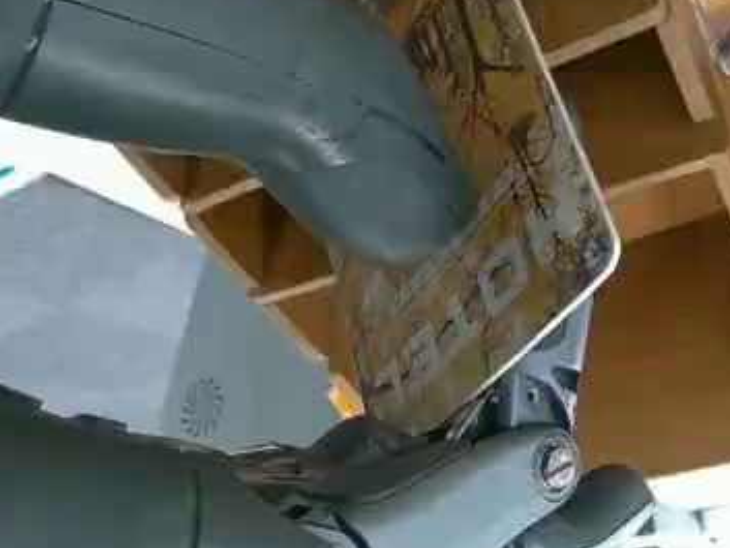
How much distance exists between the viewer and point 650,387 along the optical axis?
23.1 centimetres

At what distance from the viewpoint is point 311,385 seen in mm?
1347

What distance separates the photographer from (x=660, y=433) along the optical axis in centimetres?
22.5

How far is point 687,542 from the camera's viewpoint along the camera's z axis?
4.92 m

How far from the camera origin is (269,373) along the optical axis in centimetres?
130.2
